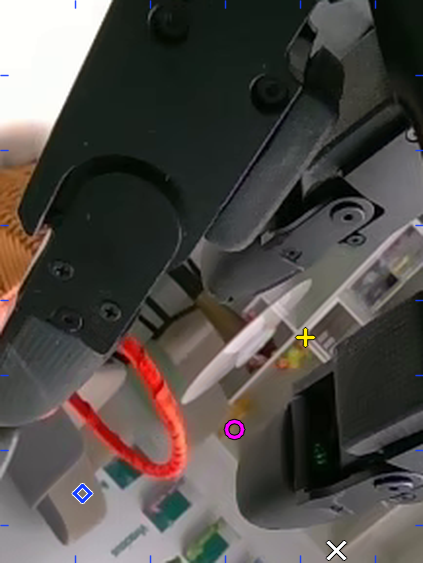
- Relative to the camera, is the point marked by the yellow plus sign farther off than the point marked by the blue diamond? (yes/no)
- Yes.
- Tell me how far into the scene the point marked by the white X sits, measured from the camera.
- About 4.10 m.
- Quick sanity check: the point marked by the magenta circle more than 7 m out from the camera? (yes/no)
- No.
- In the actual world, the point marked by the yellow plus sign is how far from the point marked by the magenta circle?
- About 0.75 m.
